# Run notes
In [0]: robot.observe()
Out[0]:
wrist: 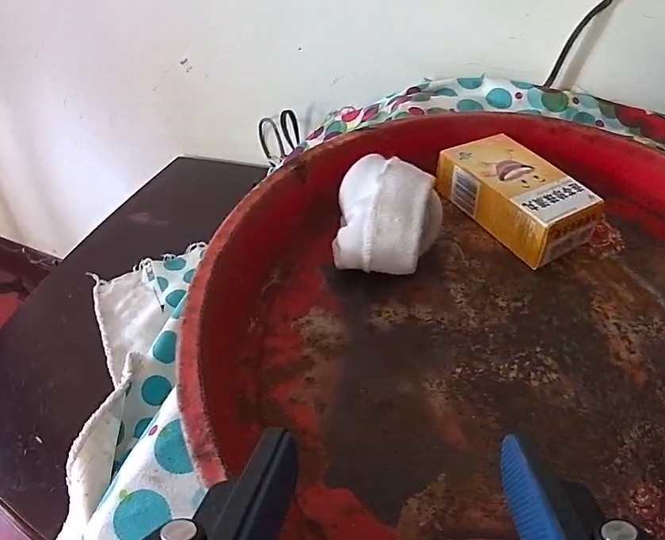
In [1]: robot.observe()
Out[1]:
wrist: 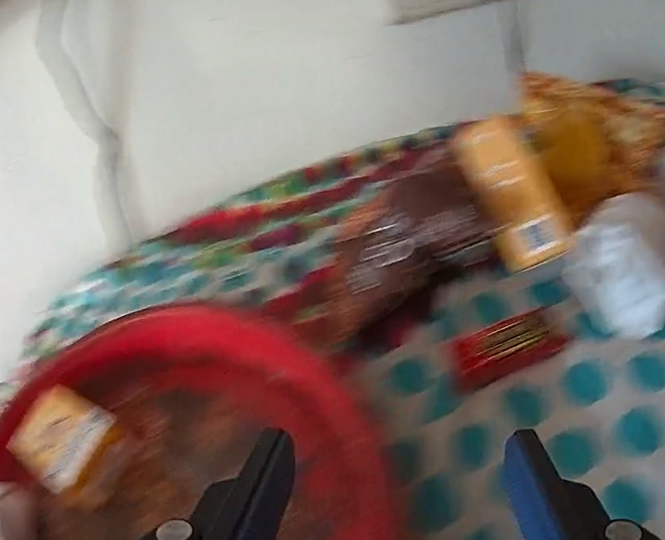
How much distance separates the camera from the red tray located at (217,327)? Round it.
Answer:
12 in
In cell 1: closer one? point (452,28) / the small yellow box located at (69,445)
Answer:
the small yellow box located at (69,445)
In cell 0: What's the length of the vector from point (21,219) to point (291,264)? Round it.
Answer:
47 in
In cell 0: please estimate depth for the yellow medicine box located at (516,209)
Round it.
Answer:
9 in
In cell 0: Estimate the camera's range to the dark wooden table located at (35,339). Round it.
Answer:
17 in
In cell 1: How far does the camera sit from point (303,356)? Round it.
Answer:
9 in
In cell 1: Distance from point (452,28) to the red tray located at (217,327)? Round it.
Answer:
12 in
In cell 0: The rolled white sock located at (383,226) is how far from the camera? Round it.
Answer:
8 in
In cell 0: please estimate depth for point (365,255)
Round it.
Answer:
8 in
